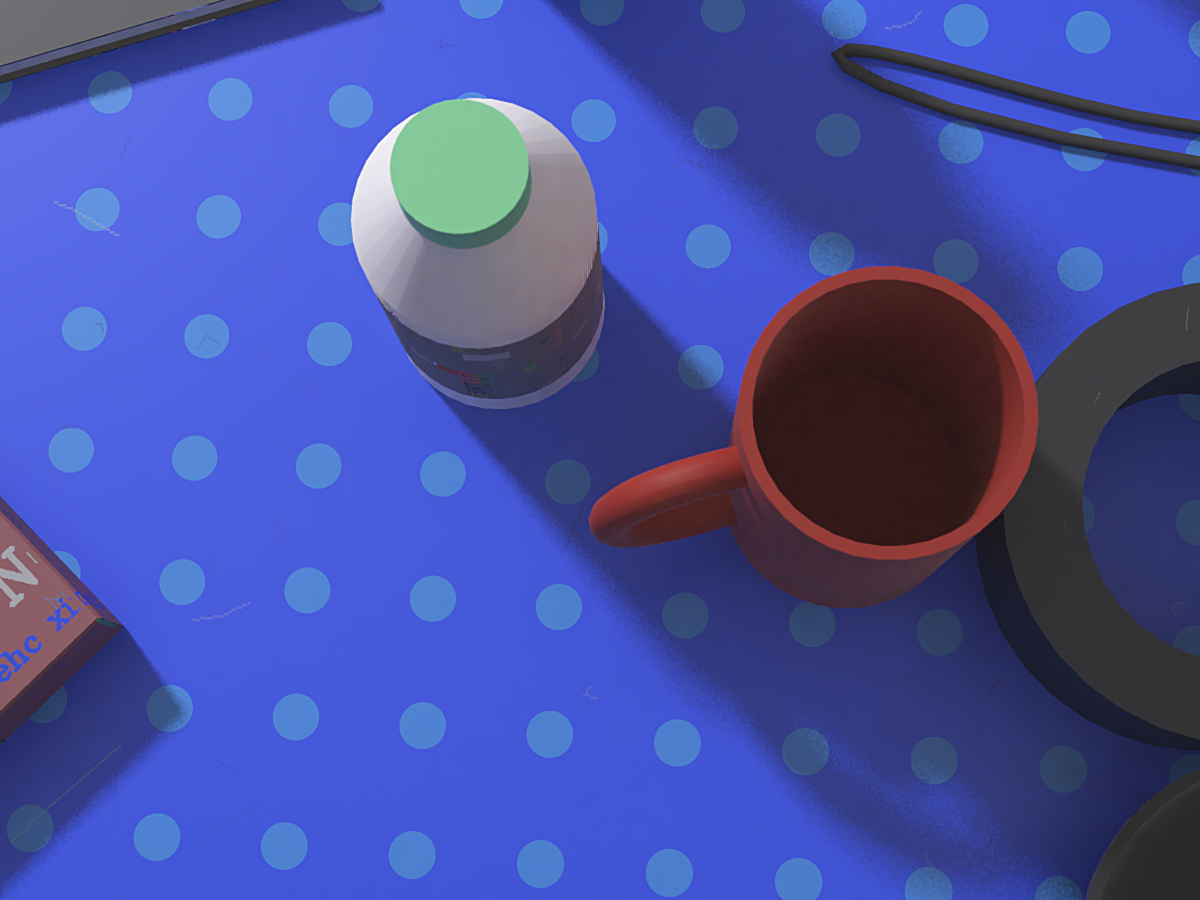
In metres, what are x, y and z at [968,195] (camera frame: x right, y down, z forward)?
(0.101, -0.070, 0.609)

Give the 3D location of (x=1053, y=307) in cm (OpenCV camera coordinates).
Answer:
(12.3, -3.9, 60.4)

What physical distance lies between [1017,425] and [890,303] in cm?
4.3

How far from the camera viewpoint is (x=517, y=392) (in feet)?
1.909

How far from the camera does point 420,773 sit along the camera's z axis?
587 mm

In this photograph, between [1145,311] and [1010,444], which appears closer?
[1010,444]

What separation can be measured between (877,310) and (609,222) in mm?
112

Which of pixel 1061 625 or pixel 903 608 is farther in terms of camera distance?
pixel 903 608

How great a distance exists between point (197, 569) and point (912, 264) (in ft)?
0.692

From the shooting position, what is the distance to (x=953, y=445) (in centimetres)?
58.9

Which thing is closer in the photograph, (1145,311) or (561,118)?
(1145,311)

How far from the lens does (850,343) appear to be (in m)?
0.558

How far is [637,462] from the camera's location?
59.9 centimetres

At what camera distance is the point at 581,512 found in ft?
1.959

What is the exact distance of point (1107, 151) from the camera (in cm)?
60.8

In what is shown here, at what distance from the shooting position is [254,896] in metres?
0.582

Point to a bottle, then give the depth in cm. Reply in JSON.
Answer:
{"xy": [483, 250], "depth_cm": 49.2}

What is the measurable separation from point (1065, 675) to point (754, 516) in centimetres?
9.3
